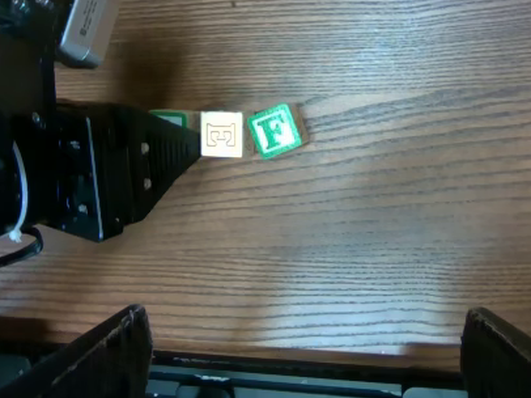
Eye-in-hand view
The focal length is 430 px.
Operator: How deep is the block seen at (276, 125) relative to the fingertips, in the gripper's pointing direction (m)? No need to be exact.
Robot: 0.19
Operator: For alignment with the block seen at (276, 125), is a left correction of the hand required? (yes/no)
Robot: Yes
